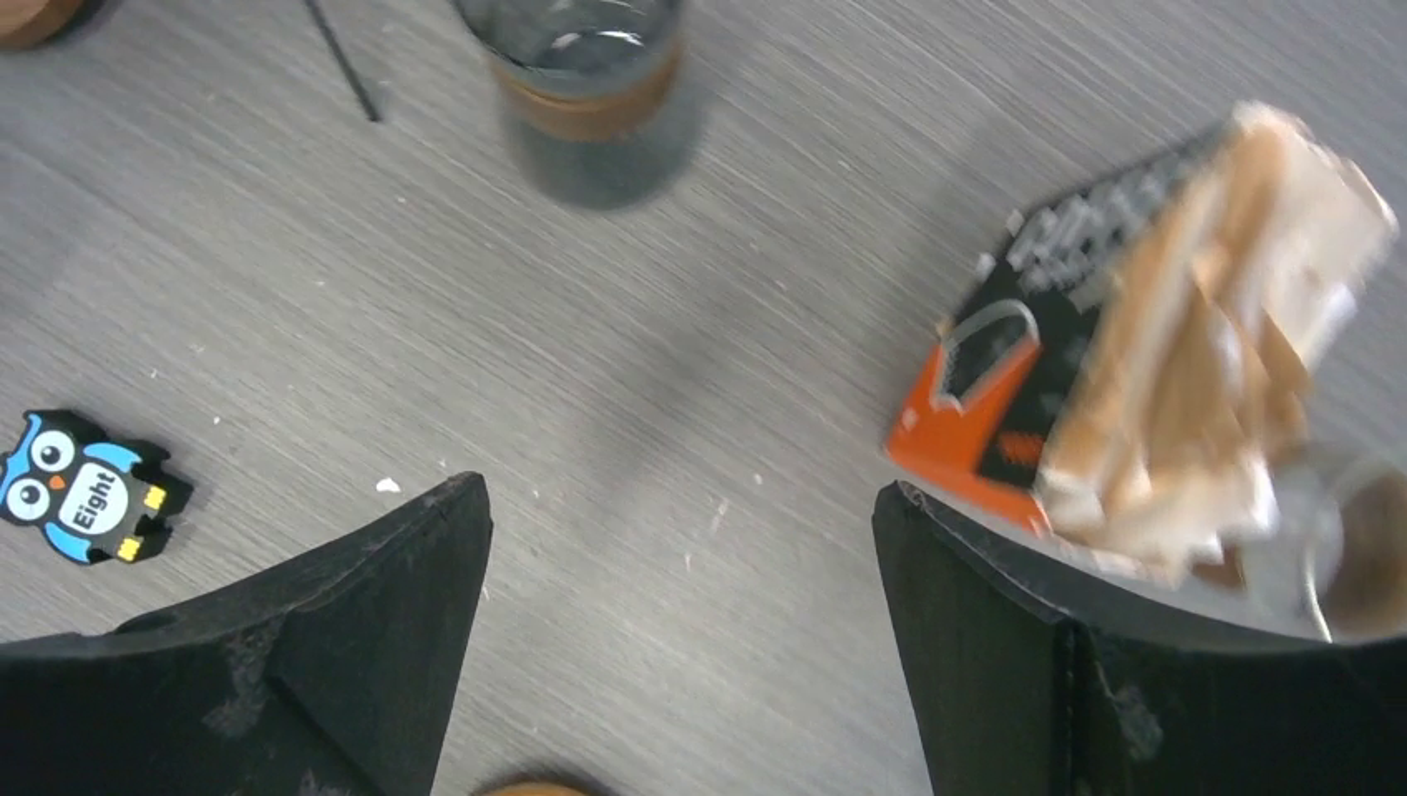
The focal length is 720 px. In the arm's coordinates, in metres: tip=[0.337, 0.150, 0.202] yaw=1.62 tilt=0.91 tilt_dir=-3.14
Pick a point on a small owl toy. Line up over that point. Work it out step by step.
Small owl toy: at (90, 490)
Where the gripper would land: (663, 459)
Offset right in the picture ≈ -0.248 m
Offset up in the picture ≈ -0.011 m
Picture right, in the arm's axes = (cos(yaw), sin(yaw)) = (cos(1.62), sin(1.62)) = (-0.049, 0.999)
Picture up, in the arm's axes = (-sin(yaw), cos(yaw)) = (-0.999, -0.049)
Move = offset right * picture right + offset up * picture up = -0.248 * (-0.049, 0.999) + (-0.011) * (-0.999, -0.049) = (0.023, -0.247) m
New position = tip + move = (0.337, 0.150) + (0.023, -0.247) = (0.360, -0.097) m
Distance to move = sqrt(0.023^2 + (-0.247)^2) = 0.248 m
Lined up already (within 0.02 m)? 0.248 >= 0.02, so no
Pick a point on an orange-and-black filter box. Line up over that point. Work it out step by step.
Orange-and-black filter box: at (984, 405)
Where the gripper would land: (663, 459)
Offset right in the picture ≈ 0.116 m
Offset up in the picture ≈ 0.021 m
Picture right, in the arm's axes = (cos(yaw), sin(yaw)) = (cos(1.62), sin(1.62)) = (-0.049, 0.999)
Picture up, in the arm's axes = (-sin(yaw), cos(yaw)) = (-0.999, -0.049)
Move = offset right * picture right + offset up * picture up = 0.116 * (-0.049, 0.999) + 0.021 * (-0.999, -0.049) = (-0.027, 0.115) m
New position = tip + move = (0.337, 0.150) + (-0.027, 0.115) = (0.310, 0.265) m
Distance to move = sqrt((-0.027)^2 + 0.115^2) = 0.118 m
Lined up already (within 0.02 m)? 0.118 >= 0.02, so no
